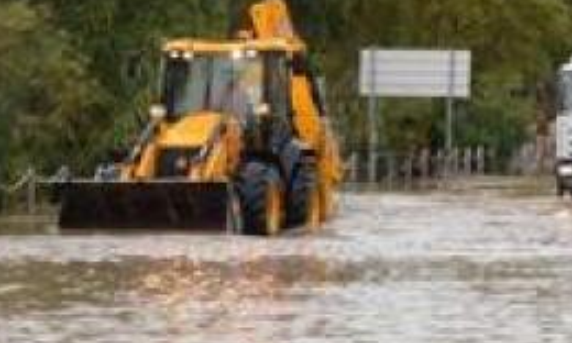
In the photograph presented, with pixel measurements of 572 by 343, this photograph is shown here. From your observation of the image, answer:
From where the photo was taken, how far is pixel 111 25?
166 feet

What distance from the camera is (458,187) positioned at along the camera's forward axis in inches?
2402

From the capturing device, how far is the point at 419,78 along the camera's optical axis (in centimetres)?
6541

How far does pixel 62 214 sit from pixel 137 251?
4812mm

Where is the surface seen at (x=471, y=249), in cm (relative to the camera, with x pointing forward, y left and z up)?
(3223, -254, -107)

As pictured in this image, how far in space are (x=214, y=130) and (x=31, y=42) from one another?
998 centimetres

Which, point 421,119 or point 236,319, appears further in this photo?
point 421,119

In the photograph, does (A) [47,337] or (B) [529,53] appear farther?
(B) [529,53]

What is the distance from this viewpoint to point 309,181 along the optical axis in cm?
3815

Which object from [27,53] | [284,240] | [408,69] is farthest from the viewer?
[408,69]

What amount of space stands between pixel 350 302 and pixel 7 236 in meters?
13.6

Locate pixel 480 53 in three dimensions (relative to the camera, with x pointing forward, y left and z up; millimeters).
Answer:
(76186, -6304, 3812)

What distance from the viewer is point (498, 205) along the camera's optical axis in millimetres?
48225

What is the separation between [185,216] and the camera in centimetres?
3490

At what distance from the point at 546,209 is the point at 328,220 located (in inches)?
255

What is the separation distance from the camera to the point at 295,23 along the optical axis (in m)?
62.2

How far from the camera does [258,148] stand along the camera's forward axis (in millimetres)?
37341

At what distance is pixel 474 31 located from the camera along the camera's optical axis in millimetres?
75044

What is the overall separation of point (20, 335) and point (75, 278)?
6719mm

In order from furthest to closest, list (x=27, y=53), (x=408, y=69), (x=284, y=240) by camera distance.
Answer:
1. (x=408, y=69)
2. (x=27, y=53)
3. (x=284, y=240)

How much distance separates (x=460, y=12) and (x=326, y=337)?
5577 centimetres

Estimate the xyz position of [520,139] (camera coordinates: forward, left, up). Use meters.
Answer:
(77.63, -7.72, 1.05)

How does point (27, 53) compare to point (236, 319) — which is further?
point (27, 53)
